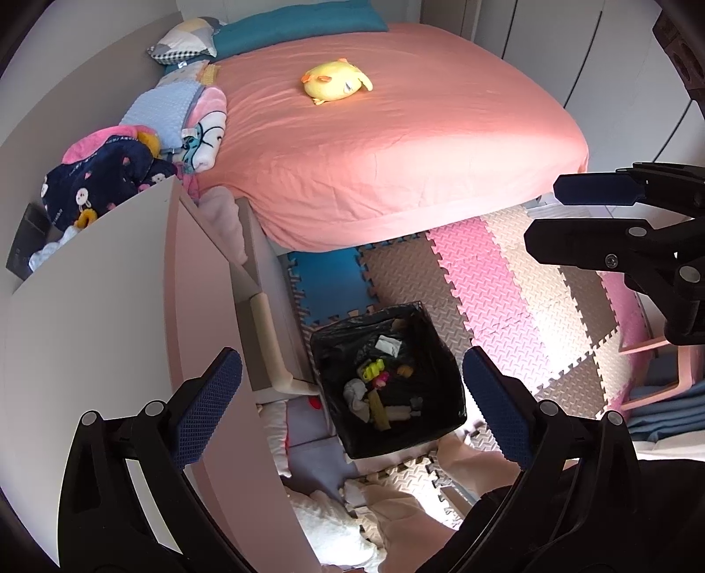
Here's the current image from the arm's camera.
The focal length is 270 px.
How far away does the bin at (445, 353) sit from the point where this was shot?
~0.650 m.

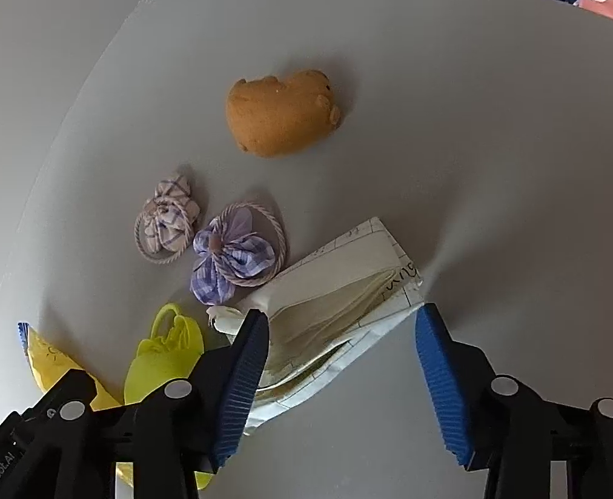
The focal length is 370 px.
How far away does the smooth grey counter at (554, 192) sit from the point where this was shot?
~0.112 m.

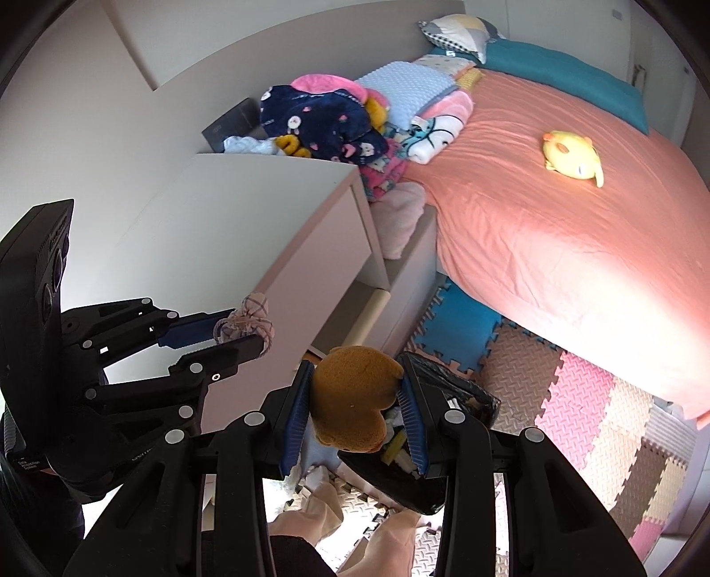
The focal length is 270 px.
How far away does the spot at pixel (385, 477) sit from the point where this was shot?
~0.646 m.

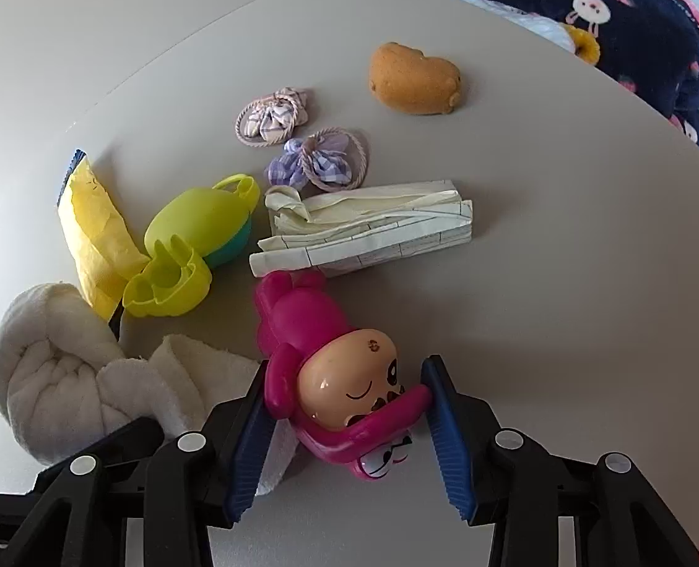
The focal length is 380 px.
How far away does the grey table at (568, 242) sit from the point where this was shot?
~0.133 m.

